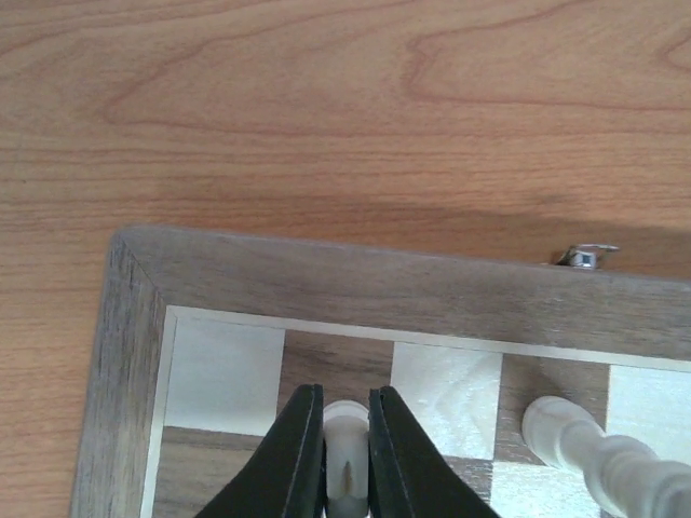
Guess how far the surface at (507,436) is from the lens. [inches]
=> 5 in
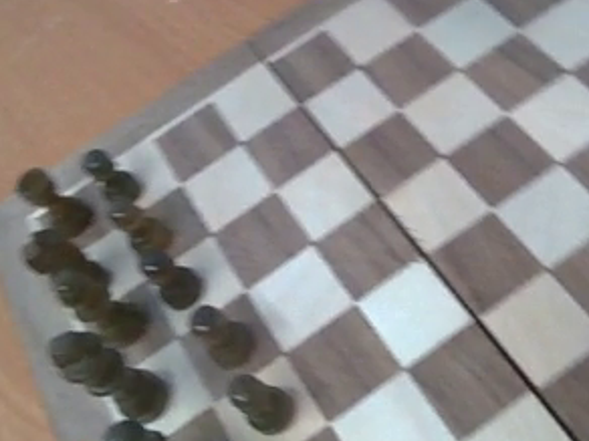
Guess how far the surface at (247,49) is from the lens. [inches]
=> 14 in
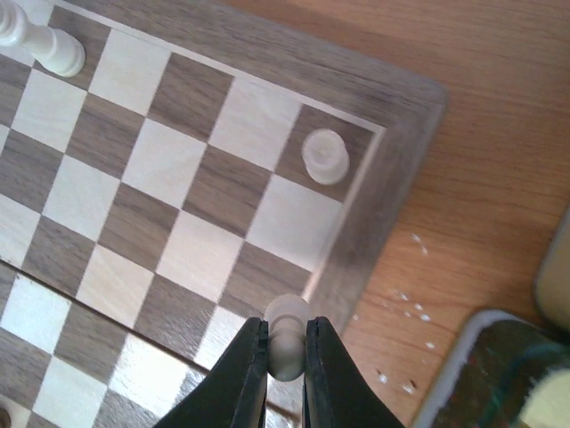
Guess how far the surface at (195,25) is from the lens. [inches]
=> 6 in
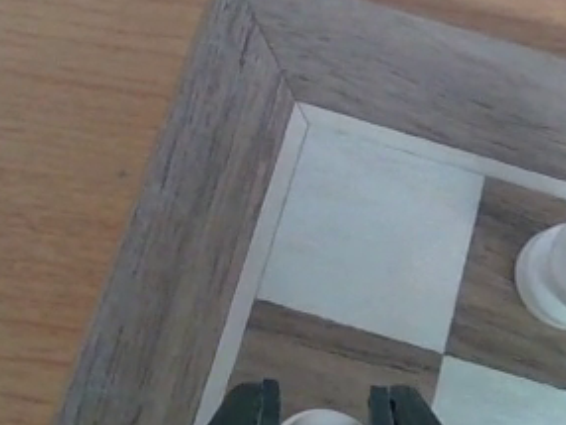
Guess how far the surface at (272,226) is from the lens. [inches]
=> 5 in
